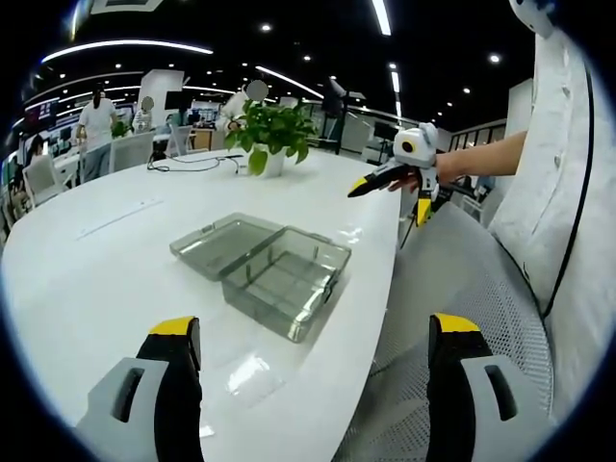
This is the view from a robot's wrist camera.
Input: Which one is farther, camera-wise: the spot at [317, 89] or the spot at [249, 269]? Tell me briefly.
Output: The spot at [317, 89], I'd say.
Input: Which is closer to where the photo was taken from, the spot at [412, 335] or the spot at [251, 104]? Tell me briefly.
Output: The spot at [412, 335] is the nearer one.
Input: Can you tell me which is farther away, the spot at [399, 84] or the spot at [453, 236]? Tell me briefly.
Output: Farther: the spot at [399, 84]
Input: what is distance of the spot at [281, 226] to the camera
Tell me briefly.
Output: Approximately 350 millimetres.
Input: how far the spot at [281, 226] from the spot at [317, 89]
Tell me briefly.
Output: approx 5753 millimetres
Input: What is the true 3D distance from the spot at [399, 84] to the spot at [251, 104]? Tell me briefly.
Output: Roughly 4736 millimetres in a straight line.
